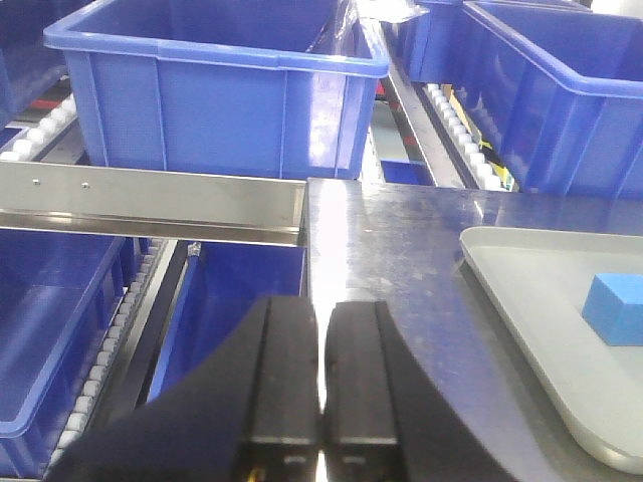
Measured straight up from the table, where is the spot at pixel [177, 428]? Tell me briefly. Its height is 15.5 centimetres.
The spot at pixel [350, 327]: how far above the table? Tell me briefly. It's 14.7 centimetres up.
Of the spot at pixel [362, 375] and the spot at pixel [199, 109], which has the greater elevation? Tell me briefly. The spot at pixel [362, 375] is higher.
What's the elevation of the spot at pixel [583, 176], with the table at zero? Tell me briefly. It's 1.8 centimetres up.
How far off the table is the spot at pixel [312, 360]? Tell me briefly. It's 14.7 centimetres up.
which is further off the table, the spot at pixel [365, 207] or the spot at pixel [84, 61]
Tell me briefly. The spot at pixel [84, 61] is higher.
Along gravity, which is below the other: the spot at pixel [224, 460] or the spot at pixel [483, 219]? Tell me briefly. The spot at pixel [483, 219] is lower.
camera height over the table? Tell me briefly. The camera is at 21.2 centimetres.
